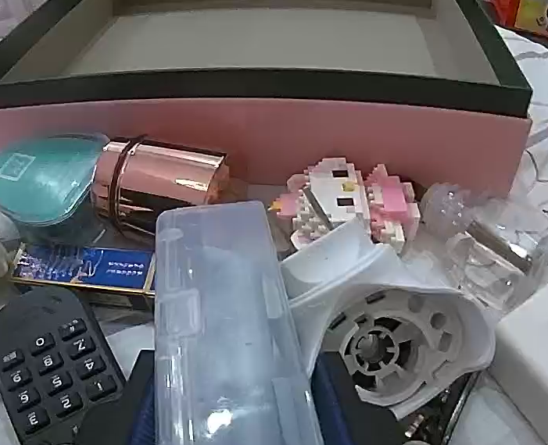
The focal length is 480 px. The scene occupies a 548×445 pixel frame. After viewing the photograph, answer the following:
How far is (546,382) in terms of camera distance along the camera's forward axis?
0.431ft

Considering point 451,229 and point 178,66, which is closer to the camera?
point 451,229

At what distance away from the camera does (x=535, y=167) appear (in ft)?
0.749

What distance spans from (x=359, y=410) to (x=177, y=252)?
59 millimetres

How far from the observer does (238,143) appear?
0.209 meters

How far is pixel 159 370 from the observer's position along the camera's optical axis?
9.5 cm

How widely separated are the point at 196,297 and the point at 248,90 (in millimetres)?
111

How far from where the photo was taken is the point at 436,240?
0.646 feet

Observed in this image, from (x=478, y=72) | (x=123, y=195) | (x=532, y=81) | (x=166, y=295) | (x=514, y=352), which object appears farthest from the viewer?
(x=532, y=81)

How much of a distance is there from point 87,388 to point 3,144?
15.0 cm

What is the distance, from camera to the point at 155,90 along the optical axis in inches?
7.73

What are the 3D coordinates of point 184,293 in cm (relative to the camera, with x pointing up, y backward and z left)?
(-1.6, -10.9, 2.0)

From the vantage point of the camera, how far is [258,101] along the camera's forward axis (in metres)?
0.194

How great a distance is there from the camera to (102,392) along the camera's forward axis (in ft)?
0.474

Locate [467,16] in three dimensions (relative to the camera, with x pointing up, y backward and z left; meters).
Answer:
(0.128, -0.262, -0.120)

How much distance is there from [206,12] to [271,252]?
0.311m

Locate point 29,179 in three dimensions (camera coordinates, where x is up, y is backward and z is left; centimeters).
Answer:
(2.1, -19.7, 10.9)

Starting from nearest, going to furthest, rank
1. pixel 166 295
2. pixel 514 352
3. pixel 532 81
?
pixel 166 295 → pixel 514 352 → pixel 532 81

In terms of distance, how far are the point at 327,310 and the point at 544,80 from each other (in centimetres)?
27.9

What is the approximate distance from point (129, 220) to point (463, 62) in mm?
213

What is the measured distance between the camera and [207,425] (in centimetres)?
8.7

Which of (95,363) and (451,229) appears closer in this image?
(95,363)
